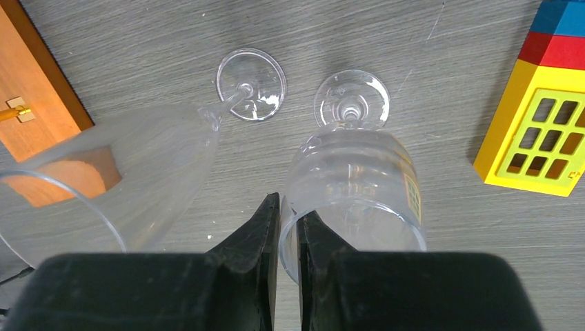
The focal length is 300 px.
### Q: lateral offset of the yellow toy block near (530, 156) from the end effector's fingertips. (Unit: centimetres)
Something like 18.6cm right.

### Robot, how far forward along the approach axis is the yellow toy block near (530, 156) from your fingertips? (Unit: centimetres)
Approximately 7.0cm.

